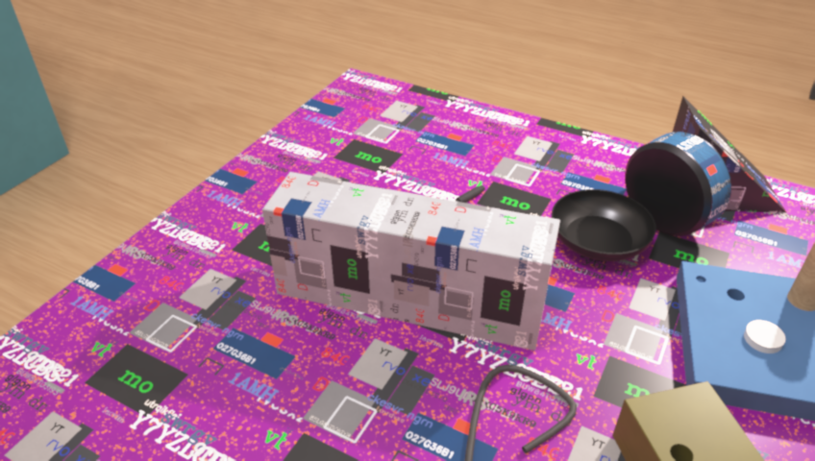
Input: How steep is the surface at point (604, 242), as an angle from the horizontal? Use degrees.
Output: Roughly 0 degrees.
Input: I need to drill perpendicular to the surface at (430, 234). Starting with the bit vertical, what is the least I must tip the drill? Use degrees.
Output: Roughly 1 degree.
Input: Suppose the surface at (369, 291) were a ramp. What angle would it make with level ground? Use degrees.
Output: Roughly 90 degrees.
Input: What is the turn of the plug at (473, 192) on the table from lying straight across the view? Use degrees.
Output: Roughly 41 degrees.
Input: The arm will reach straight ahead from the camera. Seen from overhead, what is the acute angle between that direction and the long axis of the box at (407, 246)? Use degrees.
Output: Roughly 73 degrees.
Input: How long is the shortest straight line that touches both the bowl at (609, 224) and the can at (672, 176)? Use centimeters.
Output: Roughly 0.5 centimetres.
